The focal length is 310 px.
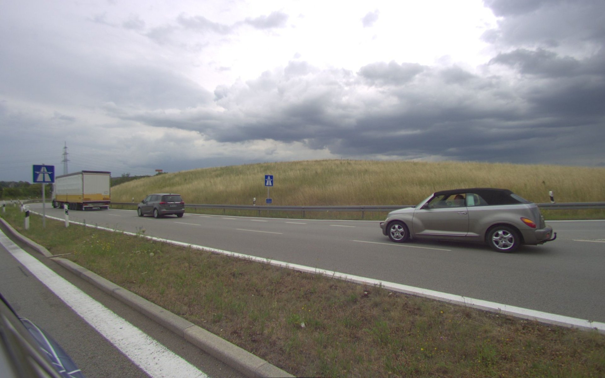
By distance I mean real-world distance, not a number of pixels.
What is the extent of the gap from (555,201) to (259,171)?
152ft

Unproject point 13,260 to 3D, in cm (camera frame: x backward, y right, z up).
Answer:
(-726, -656, -163)

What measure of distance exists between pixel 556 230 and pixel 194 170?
68.0 m

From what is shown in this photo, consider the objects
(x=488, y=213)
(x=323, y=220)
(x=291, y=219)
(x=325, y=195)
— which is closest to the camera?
(x=488, y=213)

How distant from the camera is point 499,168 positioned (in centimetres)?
3119

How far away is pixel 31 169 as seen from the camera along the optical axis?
1421 centimetres

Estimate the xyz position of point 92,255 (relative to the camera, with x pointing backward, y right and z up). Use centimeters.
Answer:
(-763, -498, -160)

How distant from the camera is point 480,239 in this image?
7536mm

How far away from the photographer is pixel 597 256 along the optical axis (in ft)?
21.5

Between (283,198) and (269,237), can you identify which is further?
(283,198)

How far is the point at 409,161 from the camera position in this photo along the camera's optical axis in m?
44.2

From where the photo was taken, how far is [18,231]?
42.4 ft

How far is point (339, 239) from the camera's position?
9854mm

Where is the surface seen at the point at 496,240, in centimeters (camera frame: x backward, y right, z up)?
(-737, 466, -120)

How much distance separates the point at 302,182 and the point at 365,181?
902 cm

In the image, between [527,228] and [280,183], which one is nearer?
[527,228]

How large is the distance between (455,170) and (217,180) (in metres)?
33.0

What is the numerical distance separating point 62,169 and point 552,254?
18840 millimetres

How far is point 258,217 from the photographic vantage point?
71.1 feet

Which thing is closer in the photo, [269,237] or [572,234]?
[572,234]

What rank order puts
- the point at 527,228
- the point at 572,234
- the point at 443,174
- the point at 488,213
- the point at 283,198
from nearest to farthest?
1. the point at 572,234
2. the point at 527,228
3. the point at 488,213
4. the point at 283,198
5. the point at 443,174

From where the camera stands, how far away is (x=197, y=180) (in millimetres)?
51703

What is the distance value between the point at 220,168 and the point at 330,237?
53.8 meters
